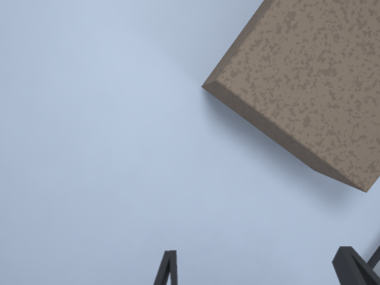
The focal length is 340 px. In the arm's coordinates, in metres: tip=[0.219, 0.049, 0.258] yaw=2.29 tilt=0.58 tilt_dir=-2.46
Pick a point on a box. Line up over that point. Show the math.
Box: at (328, 82)
Where the gripper would land: (197, 164)
Error right in the image ≈ 0.068 m
Error up in the image ≈ 0.058 m
Image right, in the arm's axes = (cos(yaw), sin(yaw)) = (cos(2.29), sin(2.29)) = (-0.659, 0.752)
Image up, in the arm's axes = (-sin(yaw), cos(yaw)) = (-0.752, -0.659)
Move = error right × image right + error up × image up = 0.068 × (-0.659, 0.752) + 0.058 × (-0.752, -0.659) = (-0.088, 0.013) m
New position = tip + move = (0.219, 0.049) + (-0.088, 0.013) = (0.131, 0.062) m
Length of the move = √((-0.088)² + 0.013²) = 0.089 m
Lined up to begin with (within 0.02 m)? 0.089 ≥ 0.02, so no
